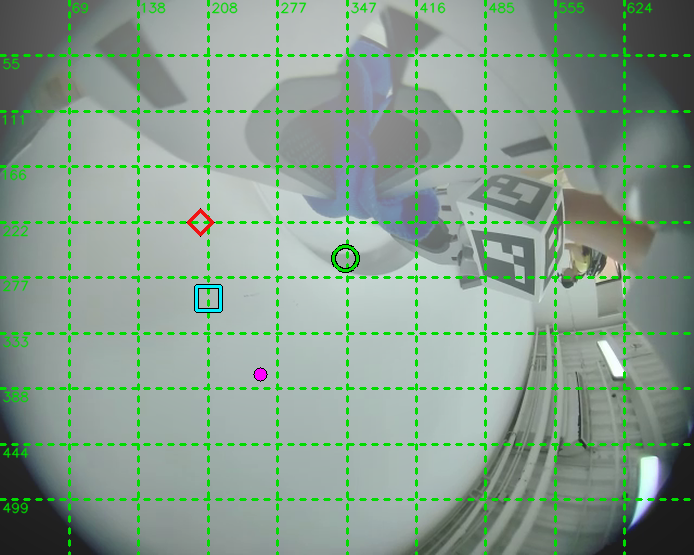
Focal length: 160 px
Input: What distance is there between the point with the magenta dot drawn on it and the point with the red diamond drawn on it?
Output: About 252 mm.
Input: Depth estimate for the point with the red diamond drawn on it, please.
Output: About 198 mm.
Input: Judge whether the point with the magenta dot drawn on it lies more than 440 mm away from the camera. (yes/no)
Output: No.
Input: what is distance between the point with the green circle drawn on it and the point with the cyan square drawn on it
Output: About 212 mm.
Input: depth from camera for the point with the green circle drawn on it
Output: About 247 mm.
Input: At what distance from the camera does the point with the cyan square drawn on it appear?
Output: About 191 mm.
